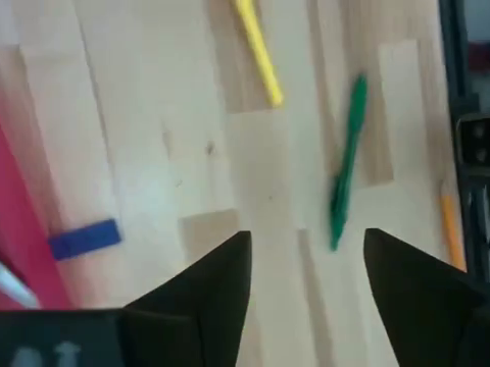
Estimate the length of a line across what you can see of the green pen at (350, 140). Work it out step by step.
True size ~ 14.1 cm
Endpoints: (331, 250), (362, 73)
Size in pixels = sqrt((362 - 331)**2 + (250 - 73)**2) = 180 px
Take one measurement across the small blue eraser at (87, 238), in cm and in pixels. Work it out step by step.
True size ~ 5.1 cm
Endpoints: (52, 250), (117, 229)
Size in pixels = sqrt((117 - 52)**2 + (250 - 229)**2) = 68 px
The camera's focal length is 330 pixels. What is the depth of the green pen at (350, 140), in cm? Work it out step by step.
Distance from the camera = focal length * true size / size in pixels = 330 * 14.1 / 180 = 25.9 cm
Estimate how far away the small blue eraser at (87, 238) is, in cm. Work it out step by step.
Distance from the camera = focal length * true size / size in pixels = 330 * 5.1 / 68 = 24.7 cm
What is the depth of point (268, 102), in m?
0.26
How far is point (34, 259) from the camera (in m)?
0.24
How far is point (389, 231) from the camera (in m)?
0.27
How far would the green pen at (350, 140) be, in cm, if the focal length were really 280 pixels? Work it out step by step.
Distance from the camera = focal length * true size / size in pixels = 280 * 14.1 / 180 = 21.9 cm
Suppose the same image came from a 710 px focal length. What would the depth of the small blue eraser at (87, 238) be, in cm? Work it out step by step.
Distance from the camera = focal length * true size / size in pixels = 710 * 5.1 / 68 = 53.2 cm
